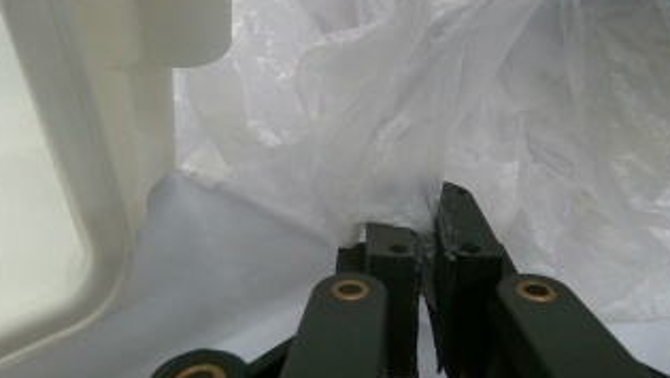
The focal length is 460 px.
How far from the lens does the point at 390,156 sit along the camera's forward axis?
0.102m

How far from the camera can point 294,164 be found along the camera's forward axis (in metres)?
0.131

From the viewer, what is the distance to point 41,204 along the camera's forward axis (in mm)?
125

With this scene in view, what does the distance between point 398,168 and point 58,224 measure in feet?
0.290

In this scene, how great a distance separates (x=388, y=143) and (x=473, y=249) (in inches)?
1.30

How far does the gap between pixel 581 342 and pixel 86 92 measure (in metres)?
0.078

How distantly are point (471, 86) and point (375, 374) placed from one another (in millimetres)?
76

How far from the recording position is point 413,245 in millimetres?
87

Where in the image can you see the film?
(428, 236)

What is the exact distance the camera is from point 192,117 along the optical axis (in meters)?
0.145

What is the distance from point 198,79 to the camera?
14.9cm

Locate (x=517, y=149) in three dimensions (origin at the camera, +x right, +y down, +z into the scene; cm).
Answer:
(5.0, -1.1, 12.4)

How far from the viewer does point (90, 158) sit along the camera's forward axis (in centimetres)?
7.4

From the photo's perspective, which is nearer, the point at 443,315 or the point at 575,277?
the point at 443,315

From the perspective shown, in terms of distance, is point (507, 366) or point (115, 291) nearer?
point (507, 366)

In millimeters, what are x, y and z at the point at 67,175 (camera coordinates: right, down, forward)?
(-42, -2, 75)

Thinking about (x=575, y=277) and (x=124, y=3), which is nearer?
(x=124, y=3)

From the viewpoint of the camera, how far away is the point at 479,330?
79mm
